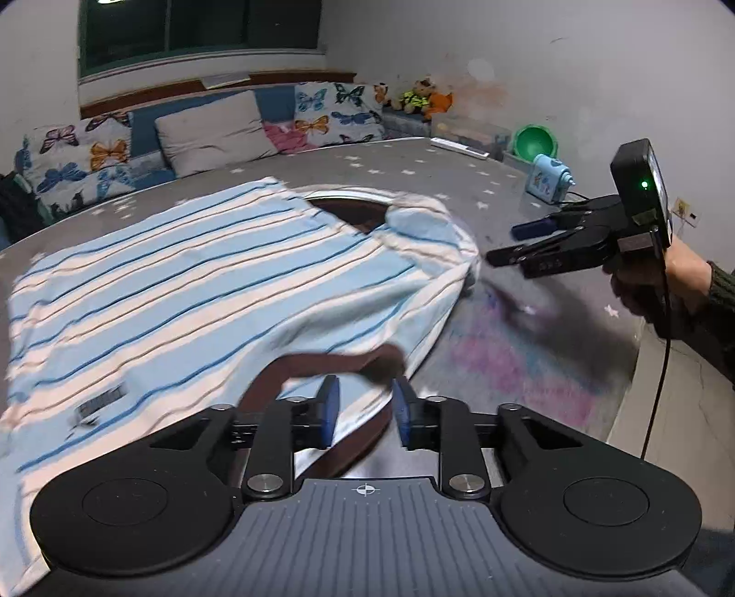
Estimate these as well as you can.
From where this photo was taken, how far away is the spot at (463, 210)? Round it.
About 48 centimeters.
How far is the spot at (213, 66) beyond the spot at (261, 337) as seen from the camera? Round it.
About 168 centimeters.
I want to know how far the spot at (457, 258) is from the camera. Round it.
About 35 centimeters.
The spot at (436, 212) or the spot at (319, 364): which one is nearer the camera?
The spot at (319, 364).
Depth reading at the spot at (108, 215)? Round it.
About 39 centimeters.
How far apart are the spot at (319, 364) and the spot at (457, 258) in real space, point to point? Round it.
About 19 centimeters.
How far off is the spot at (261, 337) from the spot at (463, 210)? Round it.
About 36 centimeters.
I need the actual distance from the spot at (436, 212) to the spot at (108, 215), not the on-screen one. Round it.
About 46 centimeters.
